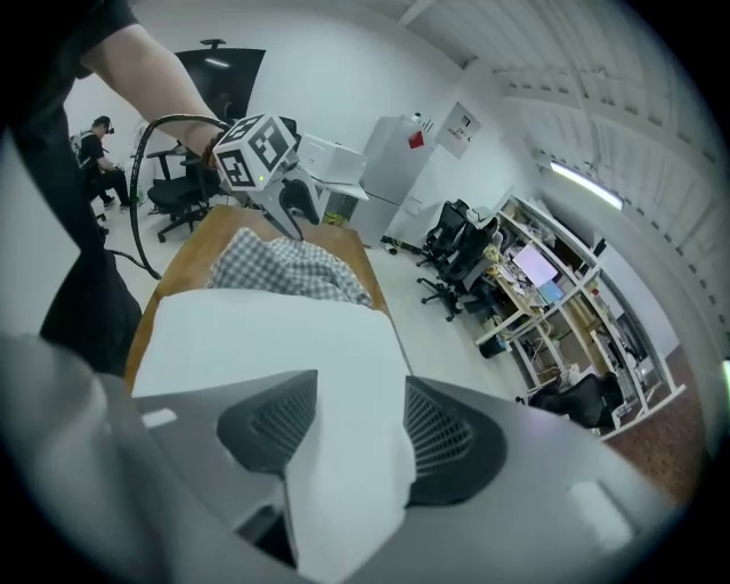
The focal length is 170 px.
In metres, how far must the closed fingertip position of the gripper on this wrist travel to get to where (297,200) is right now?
0.293

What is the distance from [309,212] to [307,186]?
0.155 ft

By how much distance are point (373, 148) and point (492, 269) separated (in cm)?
166.4

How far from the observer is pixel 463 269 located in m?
1.525

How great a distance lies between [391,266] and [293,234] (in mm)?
1837

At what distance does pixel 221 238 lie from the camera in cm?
38.2

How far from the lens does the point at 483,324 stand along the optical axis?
6.568 feet

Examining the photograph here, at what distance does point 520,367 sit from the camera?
1767 millimetres

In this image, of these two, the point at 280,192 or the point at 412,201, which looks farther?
the point at 412,201

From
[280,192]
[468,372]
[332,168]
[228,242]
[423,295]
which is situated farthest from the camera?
[423,295]

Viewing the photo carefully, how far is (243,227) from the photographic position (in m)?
0.450

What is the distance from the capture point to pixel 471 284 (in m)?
1.496

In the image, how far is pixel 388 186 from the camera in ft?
5.167

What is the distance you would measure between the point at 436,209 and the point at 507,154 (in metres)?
1.350

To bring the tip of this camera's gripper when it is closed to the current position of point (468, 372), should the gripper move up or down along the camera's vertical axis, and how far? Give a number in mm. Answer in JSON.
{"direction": "down", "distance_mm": 695}

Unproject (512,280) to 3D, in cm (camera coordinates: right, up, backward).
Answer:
(161.2, 11.6, -160.4)

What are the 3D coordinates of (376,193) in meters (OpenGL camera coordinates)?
(0.099, 0.965, -1.606)

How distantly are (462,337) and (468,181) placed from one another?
1.965 m

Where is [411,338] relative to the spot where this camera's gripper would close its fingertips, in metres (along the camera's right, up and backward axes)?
(0.373, -0.342, -1.292)

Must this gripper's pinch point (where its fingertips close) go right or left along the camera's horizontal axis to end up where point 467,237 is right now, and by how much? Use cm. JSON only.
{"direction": "right", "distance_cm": 99.1}

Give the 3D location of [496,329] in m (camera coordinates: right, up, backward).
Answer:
(1.336, -0.398, -1.539)

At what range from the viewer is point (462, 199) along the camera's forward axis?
2.076 m

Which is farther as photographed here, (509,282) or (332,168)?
(509,282)

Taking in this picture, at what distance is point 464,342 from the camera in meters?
1.644

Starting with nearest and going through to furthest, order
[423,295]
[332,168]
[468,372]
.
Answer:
[332,168]
[468,372]
[423,295]

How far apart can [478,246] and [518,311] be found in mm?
761

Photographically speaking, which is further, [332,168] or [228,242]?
[332,168]
